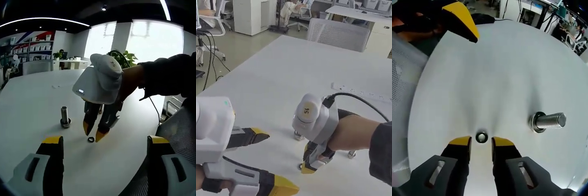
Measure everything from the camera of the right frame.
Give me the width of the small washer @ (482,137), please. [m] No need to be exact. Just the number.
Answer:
0.02
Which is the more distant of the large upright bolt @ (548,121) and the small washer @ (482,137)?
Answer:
small washer
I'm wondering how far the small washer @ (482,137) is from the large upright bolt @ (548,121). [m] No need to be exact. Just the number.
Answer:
0.10
